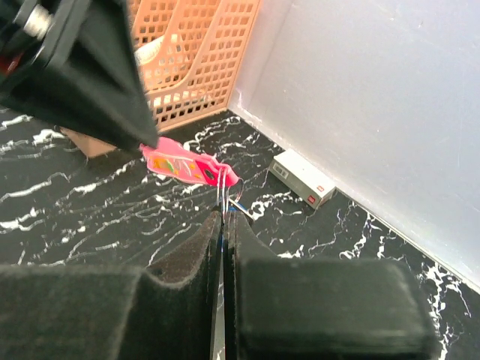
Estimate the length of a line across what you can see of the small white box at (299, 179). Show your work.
Physical size ≈ 6.1 cm
Endpoints: (291, 190), (312, 165)
Size in pixels = sqrt((312 - 291)^2 + (190 - 165)^2) = 33 px
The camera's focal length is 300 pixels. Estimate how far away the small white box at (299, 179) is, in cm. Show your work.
Depth = focal length * physical size / size in pixels = 300 * 6.1 / 33 = 55.5 cm
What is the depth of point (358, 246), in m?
0.49
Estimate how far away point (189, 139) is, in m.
0.55
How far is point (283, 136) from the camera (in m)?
0.64
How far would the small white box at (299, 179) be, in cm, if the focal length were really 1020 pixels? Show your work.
Depth = focal length * physical size / size in pixels = 1020 * 6.1 / 33 = 188.5 cm
